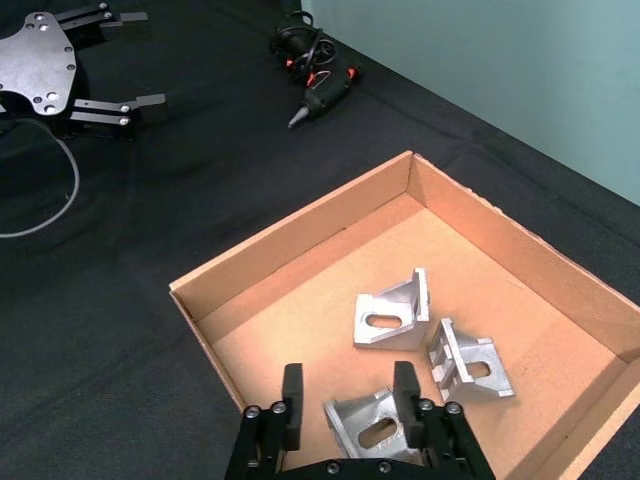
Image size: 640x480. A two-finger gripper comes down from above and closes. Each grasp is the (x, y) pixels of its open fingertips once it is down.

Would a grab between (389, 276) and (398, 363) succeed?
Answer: Yes

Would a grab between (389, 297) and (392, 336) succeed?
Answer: No

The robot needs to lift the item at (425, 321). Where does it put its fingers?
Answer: [[392, 268], [402, 374]]

